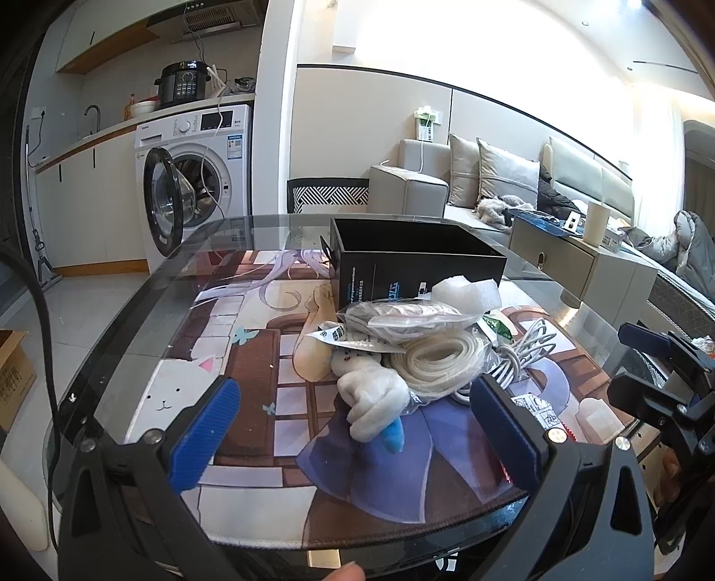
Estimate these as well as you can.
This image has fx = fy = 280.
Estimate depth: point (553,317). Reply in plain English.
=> Judging by eye, point (553,317) is 303 mm from the camera.
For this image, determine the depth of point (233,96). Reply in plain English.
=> The z-distance from the camera to point (233,96) is 911 mm.
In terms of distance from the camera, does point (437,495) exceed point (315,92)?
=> no
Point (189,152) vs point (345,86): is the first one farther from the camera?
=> no
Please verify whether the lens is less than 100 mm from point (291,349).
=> no
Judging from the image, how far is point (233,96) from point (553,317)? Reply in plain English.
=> The 3D distance between point (233,96) and point (553,317) comes to 1393 mm.
